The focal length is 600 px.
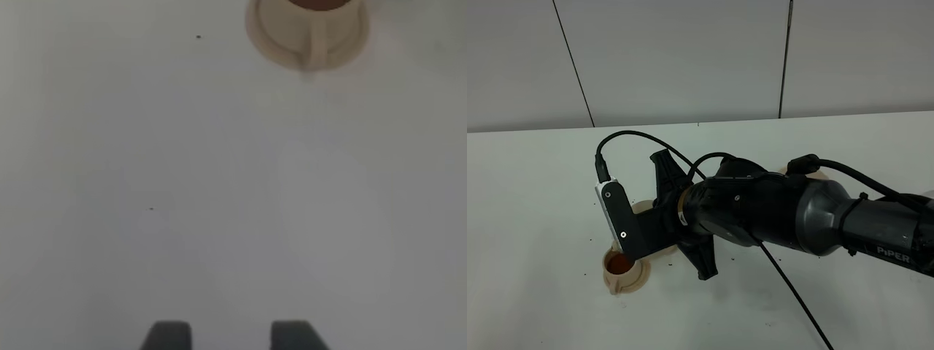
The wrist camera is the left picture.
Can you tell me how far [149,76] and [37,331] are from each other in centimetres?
14.3

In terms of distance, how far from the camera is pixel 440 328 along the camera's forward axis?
291 mm

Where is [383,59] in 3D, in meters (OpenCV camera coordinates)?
(0.085, -0.066, 0.345)

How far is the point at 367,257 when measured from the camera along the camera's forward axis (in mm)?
301

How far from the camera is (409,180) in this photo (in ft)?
1.042

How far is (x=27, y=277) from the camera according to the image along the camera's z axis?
0.954 feet

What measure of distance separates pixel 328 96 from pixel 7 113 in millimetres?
175

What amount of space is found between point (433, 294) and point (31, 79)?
0.235 m

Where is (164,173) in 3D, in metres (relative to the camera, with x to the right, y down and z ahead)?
(-0.036, -0.001, 0.313)

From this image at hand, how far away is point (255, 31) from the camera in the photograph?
0.346m

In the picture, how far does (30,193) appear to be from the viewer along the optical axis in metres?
0.306

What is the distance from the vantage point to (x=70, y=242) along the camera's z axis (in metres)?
0.297

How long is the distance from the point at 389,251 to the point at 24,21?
0.779ft

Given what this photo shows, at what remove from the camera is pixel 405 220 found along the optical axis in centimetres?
30.9

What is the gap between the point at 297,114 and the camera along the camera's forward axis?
329 mm

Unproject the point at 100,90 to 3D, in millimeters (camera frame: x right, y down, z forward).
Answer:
(-73, -47, 329)

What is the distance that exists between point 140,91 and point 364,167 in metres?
0.127

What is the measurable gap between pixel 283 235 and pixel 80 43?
0.158 m
